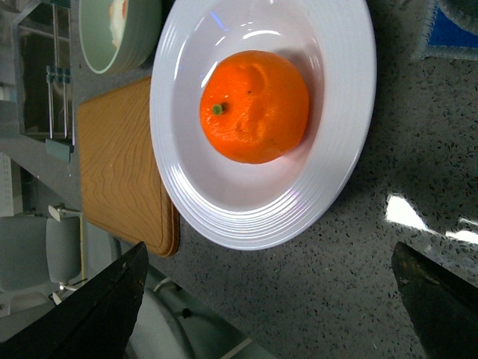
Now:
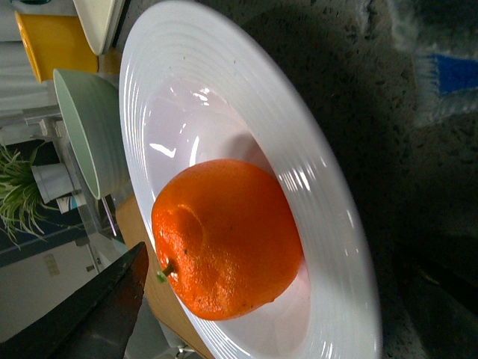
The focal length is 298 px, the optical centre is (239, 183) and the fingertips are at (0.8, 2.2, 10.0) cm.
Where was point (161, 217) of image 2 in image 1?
[230, 69]
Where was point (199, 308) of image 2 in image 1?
[232, 138]
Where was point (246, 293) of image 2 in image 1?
[276, 132]
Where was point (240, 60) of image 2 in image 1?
out of view
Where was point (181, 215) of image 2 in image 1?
[252, 69]
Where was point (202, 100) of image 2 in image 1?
[271, 12]
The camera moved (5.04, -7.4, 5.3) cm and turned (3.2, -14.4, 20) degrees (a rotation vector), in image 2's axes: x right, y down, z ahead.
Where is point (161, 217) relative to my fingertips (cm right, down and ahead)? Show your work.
Match in image 1: (230, 69)
Lens distortion: small
Without the rotation = (230, 69) rotated by (-3.2, 14.4, -20) degrees = (268, 84)
Shift in y = 84 - 217 = -133 px
Pixels from centre = 84 - 183 = -99 px
Depth = (focal length * move down - pixels from centre * move ahead) / shift = (298 * (-7.4) - (-99) * 5.3) / (-133) = (-2205.2 - (-524.7)) / (-133) = -1680.5 / (-133) = 12.6 cm
Right of the camera = (x - centre x) * depth / focal length = (161 - 239) * 12.6 / 298 = -3.3 cm
Down from the camera = (y - centre y) * depth / focal length = (217 - 183) * 12.6 / 298 = 1.4 cm
Offset = (right, down, depth) - fingertips = (-3.3, 1.4, 12.6) - (0.8, 2.2, 10.0) = (-4.1, -0.8, 2.6) cm
Is that point where the fingertips would close? no
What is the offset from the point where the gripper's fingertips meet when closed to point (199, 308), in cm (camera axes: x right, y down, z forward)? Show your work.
Match in image 1: (232, 138)
Lens distortion: small
Without the rotation = (232, 138) rotated by (-3.2, 14.4, -20) degrees = (294, 146)
Shift in y = 146 - 308 = -162 px
Pixels from centre = 146 - 183 = -37 px
Depth = (focal length * move down - pixels from centre * move ahead) / shift = (298 * (-7.4) - (-37) * 5.3) / (-162) = (-2205.2 - (-196.1)) / (-162) = -2009.1 / (-162) = 12.4 cm
Right of the camera = (x - centre x) * depth / focal length = (199 - 239) * 12.4 / 298 = -1.7 cm
Down from the camera = (y - centre y) * depth / focal length = (308 - 183) * 12.4 / 298 = 5.2 cm
Offset = (right, down, depth) - fingertips = (-1.7, 5.2, 12.4) - (0.8, 2.2, 10.0) = (-2.5, 3.0, 2.4) cm
Is that point where the fingertips would close? no
